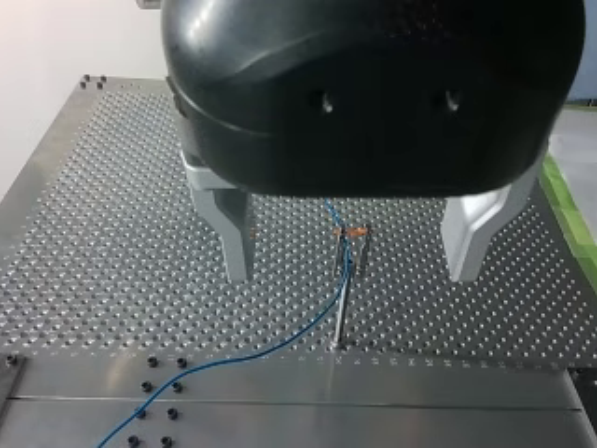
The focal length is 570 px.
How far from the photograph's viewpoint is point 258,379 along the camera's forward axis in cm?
58.4

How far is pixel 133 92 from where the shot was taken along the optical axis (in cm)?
107.0

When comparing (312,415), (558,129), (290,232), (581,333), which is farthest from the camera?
(558,129)

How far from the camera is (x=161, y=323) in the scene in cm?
63.6

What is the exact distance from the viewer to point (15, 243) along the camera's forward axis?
727 mm

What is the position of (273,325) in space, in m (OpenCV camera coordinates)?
(-0.029, 0.116, 0.643)

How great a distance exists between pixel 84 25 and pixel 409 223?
1.106 m

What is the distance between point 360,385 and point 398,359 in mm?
56

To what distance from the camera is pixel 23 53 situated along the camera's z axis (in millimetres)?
1543

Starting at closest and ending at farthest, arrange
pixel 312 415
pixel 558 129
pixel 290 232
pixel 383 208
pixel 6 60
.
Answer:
pixel 312 415
pixel 290 232
pixel 383 208
pixel 558 129
pixel 6 60

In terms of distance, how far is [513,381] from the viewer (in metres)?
0.598

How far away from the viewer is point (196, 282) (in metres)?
0.690

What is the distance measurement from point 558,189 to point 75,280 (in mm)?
719

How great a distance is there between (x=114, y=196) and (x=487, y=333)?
1.754ft

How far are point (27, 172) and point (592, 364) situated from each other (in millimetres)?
796

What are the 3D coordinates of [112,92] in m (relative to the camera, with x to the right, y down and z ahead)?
(-0.341, -0.242, 1.061)

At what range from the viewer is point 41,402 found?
552mm

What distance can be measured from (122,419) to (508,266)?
50.7 centimetres

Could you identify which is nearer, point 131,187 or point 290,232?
point 290,232

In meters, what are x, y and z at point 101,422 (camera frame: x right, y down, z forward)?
(-0.187, 0.189, 0.537)

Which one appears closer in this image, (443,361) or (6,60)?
(443,361)

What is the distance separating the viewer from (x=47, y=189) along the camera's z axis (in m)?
0.820

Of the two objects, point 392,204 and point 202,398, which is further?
point 392,204
